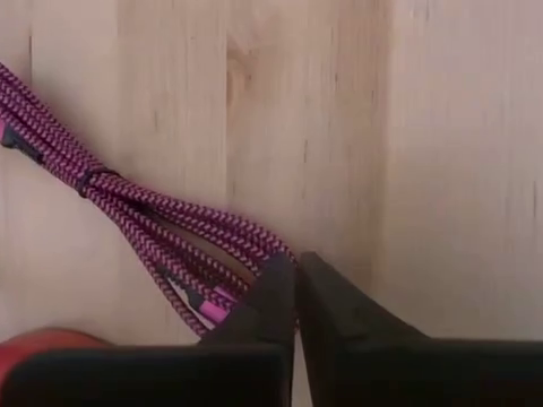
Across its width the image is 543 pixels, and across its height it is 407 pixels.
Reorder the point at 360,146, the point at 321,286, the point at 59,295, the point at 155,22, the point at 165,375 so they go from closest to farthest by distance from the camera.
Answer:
1. the point at 165,375
2. the point at 321,286
3. the point at 360,146
4. the point at 155,22
5. the point at 59,295

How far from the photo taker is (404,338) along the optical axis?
6.0 centimetres

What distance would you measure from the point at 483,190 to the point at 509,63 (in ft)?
0.10

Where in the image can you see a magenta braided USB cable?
(127, 204)

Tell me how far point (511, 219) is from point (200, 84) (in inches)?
3.92

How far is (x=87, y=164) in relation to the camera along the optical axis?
12.8 centimetres

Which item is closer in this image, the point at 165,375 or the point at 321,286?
the point at 165,375

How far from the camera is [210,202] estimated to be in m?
0.12

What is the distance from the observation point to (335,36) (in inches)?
4.22

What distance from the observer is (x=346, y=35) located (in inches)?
4.18

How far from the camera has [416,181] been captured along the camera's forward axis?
10.1 centimetres

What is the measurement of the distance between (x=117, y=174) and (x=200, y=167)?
0.03 metres

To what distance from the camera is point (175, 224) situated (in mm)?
123

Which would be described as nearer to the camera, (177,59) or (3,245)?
(177,59)

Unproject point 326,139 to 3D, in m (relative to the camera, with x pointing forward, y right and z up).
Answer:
(0.109, 0.016, 0.019)

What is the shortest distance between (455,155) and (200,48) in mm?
86

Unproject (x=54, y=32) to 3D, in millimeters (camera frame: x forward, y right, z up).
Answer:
(145, -87, 69)

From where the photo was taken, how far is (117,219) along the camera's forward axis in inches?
4.93
